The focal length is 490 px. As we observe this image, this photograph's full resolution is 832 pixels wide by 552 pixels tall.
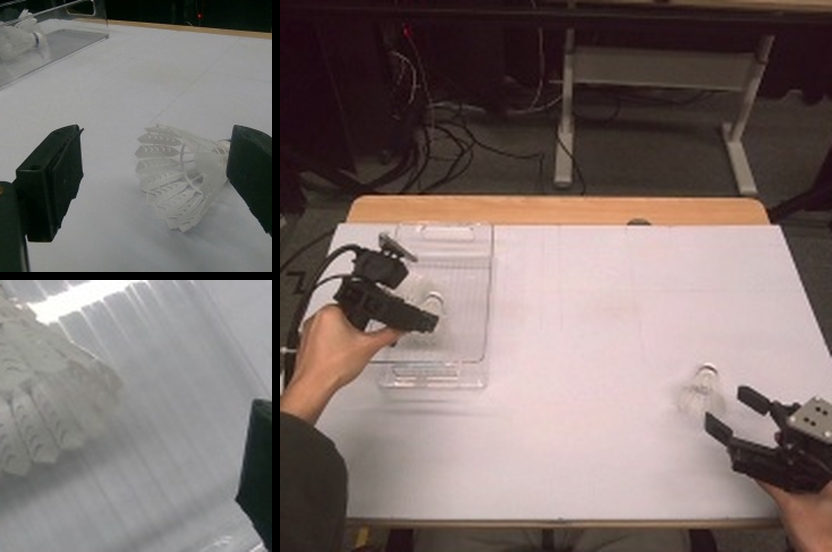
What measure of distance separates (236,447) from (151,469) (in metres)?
0.037

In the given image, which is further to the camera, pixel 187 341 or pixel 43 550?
pixel 187 341

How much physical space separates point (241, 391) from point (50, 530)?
98 millimetres

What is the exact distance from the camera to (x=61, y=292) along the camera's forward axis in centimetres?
20.7

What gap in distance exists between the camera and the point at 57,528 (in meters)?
0.187

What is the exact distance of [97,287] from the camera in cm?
21.0

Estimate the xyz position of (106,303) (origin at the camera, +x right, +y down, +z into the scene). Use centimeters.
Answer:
(-1.3, -4.7, 21.0)

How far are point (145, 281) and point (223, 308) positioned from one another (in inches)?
1.40

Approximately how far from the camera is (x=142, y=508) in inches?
7.68

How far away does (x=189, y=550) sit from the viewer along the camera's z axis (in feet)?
0.640

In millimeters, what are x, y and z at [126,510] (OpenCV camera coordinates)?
(-4, 38, 194)

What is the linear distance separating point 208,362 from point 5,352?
0.308 ft

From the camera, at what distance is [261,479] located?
106 millimetres

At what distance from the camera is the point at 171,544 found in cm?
19.4

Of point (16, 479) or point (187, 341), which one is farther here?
point (187, 341)

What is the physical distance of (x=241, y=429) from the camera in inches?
8.24

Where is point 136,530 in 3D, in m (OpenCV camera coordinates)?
(0.000, 0.046, 0.193)

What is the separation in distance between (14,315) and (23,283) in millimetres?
46

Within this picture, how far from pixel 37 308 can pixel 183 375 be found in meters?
0.067

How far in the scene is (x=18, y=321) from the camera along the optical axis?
0.521 ft
